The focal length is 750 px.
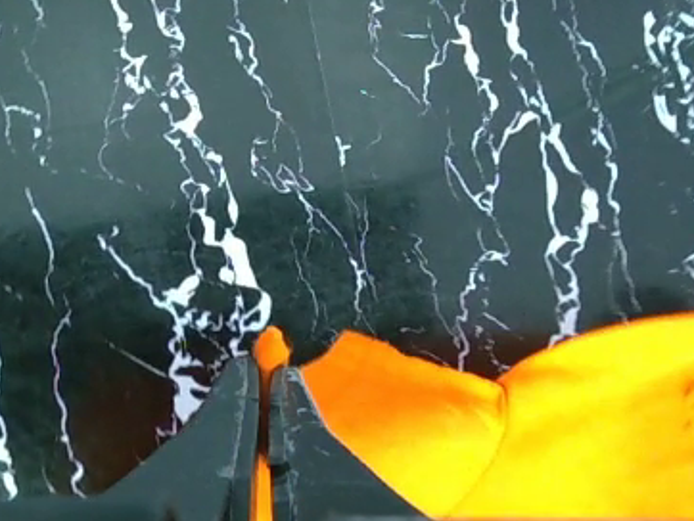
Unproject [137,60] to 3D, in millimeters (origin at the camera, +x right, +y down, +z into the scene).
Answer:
(-103, -98, 361)

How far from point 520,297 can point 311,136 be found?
0.488 ft

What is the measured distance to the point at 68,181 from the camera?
34.0 cm

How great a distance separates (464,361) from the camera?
410mm

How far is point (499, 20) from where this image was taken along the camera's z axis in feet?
1.48

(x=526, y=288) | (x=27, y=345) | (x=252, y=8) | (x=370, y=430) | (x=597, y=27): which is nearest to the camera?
(x=27, y=345)

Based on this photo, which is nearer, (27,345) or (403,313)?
(27,345)

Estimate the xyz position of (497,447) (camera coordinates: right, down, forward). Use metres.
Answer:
(0.077, 0.096, 0.389)

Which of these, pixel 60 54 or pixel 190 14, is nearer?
pixel 60 54

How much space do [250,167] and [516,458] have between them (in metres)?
0.20

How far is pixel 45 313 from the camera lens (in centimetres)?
32.8

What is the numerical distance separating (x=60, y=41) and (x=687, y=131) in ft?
1.26

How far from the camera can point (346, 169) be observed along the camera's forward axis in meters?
0.40

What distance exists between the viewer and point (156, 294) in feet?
1.15

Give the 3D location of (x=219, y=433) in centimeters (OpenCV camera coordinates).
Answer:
(-1.8, 2.4, 10.1)

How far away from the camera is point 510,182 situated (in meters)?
0.44

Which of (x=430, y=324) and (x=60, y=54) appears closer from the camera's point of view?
(x=60, y=54)

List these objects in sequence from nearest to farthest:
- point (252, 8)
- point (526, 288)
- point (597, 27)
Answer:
point (252, 8) → point (526, 288) → point (597, 27)

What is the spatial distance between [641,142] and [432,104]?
146 millimetres

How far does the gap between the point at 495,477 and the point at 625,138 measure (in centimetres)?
22.8

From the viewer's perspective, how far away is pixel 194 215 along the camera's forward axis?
362 mm

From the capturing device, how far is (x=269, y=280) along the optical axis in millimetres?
373

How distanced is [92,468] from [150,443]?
0.092 ft
